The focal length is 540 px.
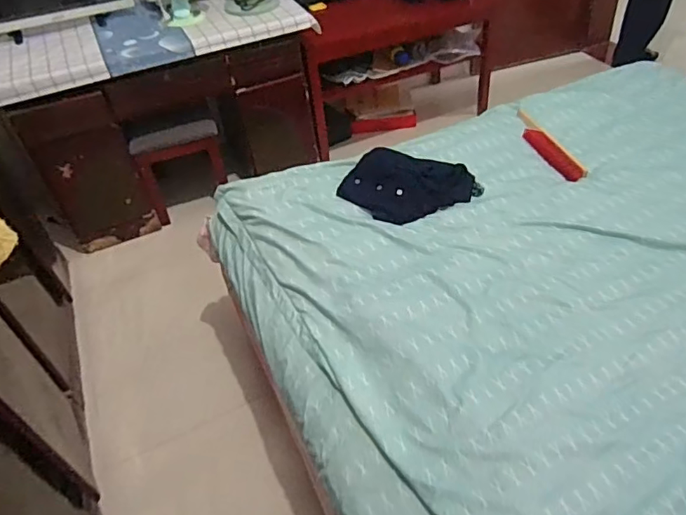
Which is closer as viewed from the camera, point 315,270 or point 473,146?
point 315,270

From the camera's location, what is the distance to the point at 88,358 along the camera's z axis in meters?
1.97

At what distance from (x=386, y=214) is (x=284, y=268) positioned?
0.32 metres

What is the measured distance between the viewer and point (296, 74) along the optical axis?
7.132 feet

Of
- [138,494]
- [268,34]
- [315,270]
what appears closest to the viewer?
[315,270]

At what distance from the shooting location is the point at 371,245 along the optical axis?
139.9 cm

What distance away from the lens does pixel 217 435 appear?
168.6 cm

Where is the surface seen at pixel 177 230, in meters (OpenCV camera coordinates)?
(-0.687, -0.119, 2.338)

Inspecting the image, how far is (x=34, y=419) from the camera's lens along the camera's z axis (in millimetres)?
1487

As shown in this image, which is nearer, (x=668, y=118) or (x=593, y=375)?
(x=593, y=375)

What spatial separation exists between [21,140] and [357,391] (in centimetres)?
155.1

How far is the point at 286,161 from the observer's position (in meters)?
2.39

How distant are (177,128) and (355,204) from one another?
3.335 feet

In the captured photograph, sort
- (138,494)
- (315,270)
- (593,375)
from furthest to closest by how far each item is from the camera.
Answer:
1. (138,494)
2. (315,270)
3. (593,375)

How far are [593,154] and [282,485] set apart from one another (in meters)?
1.31

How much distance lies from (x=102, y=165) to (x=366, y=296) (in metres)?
1.37

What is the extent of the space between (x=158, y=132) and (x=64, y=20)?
0.56m

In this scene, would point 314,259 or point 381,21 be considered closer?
point 314,259

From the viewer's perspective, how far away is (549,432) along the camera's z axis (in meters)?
0.99

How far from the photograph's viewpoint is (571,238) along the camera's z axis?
53.33 inches

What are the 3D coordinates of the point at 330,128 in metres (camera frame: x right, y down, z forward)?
(-0.057, -0.610, 2.527)

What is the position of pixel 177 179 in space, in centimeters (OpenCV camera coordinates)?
(-68.5, -33.2, 231.2)

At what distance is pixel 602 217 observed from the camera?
4.514ft
